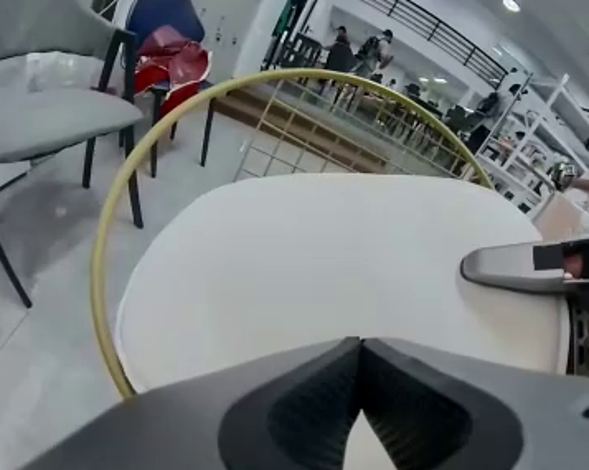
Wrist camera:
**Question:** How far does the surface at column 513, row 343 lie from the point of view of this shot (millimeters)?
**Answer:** Its depth is about 126 mm.

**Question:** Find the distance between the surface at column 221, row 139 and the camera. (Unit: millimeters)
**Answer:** Maybe 1734 mm.

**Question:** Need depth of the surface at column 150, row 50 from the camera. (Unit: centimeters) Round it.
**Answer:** That's 92 cm.

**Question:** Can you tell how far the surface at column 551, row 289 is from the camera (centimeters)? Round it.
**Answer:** Roughly 11 cm.

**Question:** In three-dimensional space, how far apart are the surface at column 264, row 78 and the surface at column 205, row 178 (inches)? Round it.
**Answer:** 42 in

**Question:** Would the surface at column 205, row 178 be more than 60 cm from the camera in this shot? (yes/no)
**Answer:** yes

